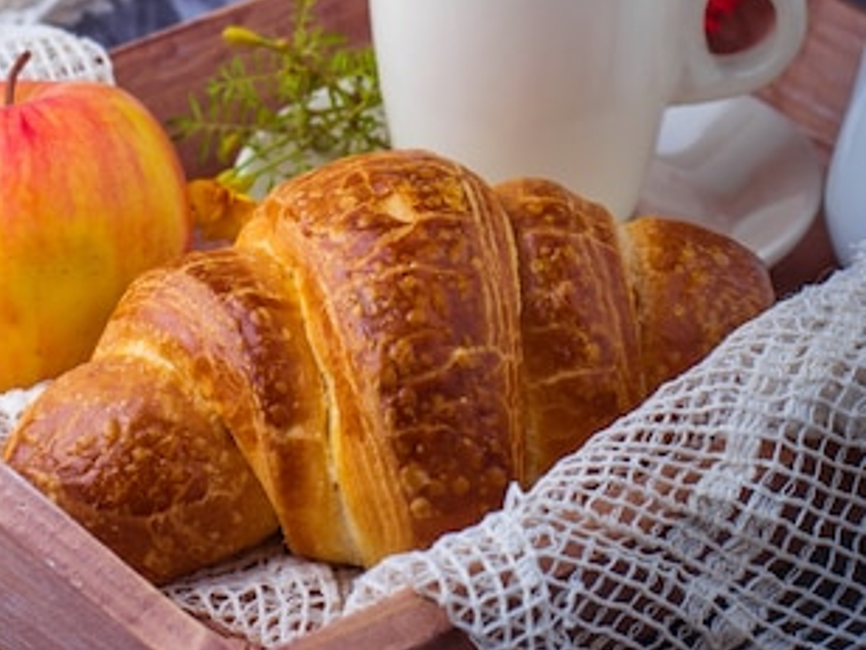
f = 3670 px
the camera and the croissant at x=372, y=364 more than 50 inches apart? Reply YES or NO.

NO

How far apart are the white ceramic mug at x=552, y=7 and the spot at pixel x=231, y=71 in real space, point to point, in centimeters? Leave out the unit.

11

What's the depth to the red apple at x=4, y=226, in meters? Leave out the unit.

0.72

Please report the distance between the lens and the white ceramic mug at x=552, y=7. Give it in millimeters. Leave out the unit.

727

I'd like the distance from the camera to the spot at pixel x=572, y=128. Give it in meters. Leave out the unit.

0.74

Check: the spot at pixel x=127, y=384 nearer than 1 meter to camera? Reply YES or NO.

YES

